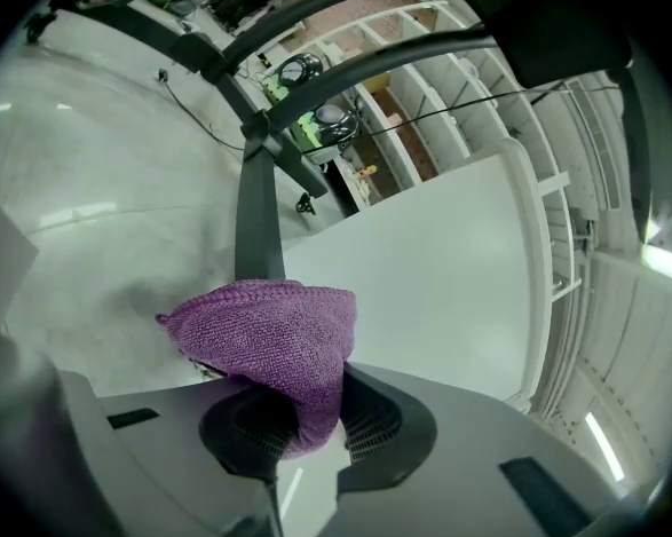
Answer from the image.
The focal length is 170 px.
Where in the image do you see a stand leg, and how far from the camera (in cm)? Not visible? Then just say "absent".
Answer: column 258, row 228, 18.1 centimeters
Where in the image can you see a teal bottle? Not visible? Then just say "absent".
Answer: absent
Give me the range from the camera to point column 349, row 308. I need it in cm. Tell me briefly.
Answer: Estimated at 10.4 centimeters.
